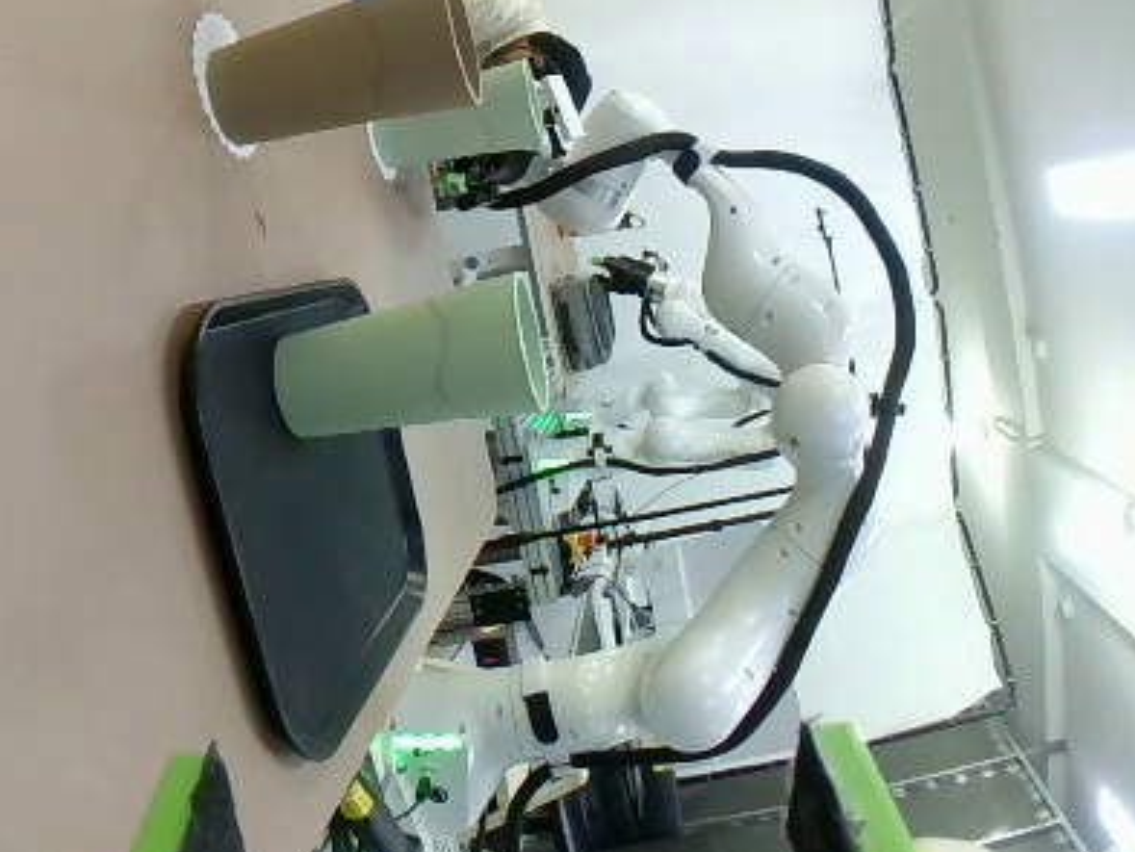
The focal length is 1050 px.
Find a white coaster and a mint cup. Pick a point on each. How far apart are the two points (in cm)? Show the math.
White coaster: at (215, 33), depth ≈ 62.2 cm
Mint cup: at (460, 356), depth ≈ 59.9 cm
Gap in the image plane ≈ 26.6 cm
Depth gap = 62.2 - 59.9 = 2.3 cm
Total distance = √(gap in the image plane² + depth gap²) = √(26.6² + 2.3²) = 26.7 cm
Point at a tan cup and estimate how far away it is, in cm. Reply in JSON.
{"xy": [388, 53], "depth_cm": 57.5}
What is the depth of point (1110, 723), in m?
3.494
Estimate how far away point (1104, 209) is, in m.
3.076
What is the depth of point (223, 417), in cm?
54.7
